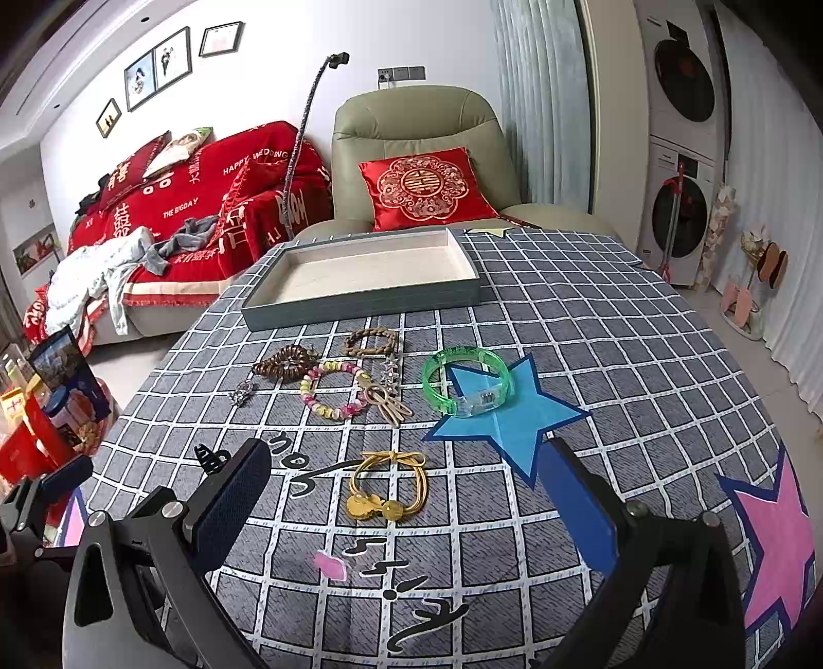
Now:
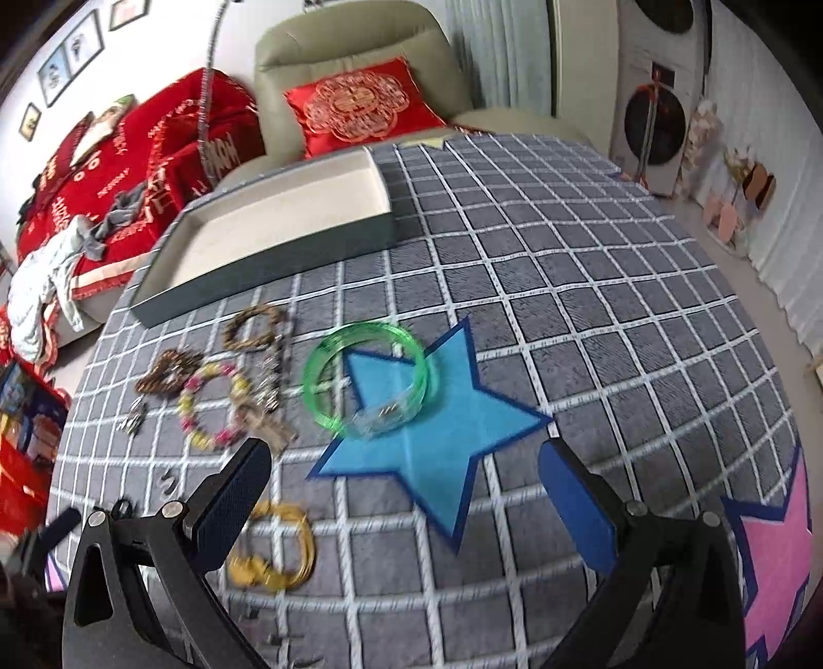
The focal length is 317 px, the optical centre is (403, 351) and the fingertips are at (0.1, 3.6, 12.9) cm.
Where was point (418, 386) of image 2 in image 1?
[505, 386]
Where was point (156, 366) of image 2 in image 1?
[274, 356]
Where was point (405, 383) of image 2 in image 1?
[493, 385]
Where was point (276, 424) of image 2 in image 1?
[396, 405]
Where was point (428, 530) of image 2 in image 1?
[512, 475]
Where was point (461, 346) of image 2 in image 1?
[528, 368]
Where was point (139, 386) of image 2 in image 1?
[257, 368]
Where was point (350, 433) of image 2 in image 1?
[455, 413]
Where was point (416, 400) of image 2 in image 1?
[503, 393]
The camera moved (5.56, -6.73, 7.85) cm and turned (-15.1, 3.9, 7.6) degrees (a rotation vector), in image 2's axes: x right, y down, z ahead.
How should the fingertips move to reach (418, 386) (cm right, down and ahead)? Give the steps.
Same point in image 1: (505, 386)
Lens distortion: small
With the camera's turn undone = (505, 386) rotated by (15.1, -3.9, -7.6) degrees = (481, 290)
Disparity in y = 290 - 386 = -96 px
Pixels from centre = 290 - 351 = -61 px
Depth = (focal length × move down - pixels from centre × move ahead) / disparity = (317 × (-6.73) - (-61) × 7.85) / (-96) = (-2133.41 - (-478.85)) / (-96) = -1654.56 / (-96) = 17.2 cm
Right of the camera = (x - centre x) × depth / focal length = (418 - 403) × 17.2 / 317 = 0.8 cm
Down from the camera = (y - centre y) × depth / focal length = (386 - 351) × 17.2 / 317 = 1.9 cm
From the fingertips = (right, down, depth) - fingertips = (0.8, 1.9, 17.2) - (0.1, 3.6, 12.9) = (0.7, -1.7, 4.3) cm
Is that point where the fingertips would close? no
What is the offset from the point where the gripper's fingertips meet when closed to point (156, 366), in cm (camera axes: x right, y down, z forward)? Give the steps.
Same point in image 1: (274, 356)
Lens distortion: too large to triangulate
Depth ≈ 21.1 cm
Right of the camera ≈ -21.2 cm
Down from the camera ≈ 1.3 cm
From the fingertips = (right, down, depth) - fingertips = (-21.2, 1.3, 21.1) - (0.1, 3.6, 12.9) = (-21.3, -2.3, 8.2) cm
Is that point where the fingertips would close? no
